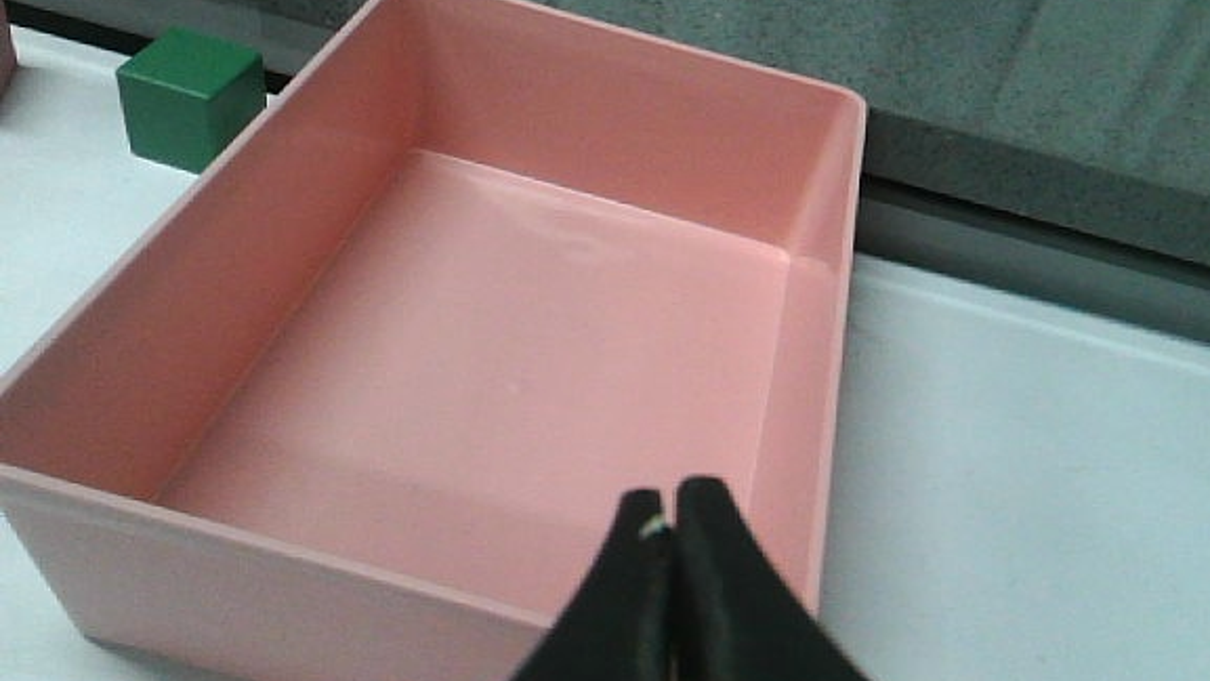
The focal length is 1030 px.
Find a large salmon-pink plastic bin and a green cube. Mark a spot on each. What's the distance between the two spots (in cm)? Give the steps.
Large salmon-pink plastic bin: pixel (515, 272), depth ~ 50.8 cm
Green cube: pixel (194, 85), depth ~ 49.7 cm
Difference in the image plane ~ 17.5 cm
Depth difference = 50.8 - 49.7 = 1.1 cm
Total distance = sqrt(difference in the image plane**2 + depth difference**2) = sqrt(17.5**2 + 1.1**2) = 17.5 cm
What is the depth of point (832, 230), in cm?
46.1
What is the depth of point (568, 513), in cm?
41.1
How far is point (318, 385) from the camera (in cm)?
43.3
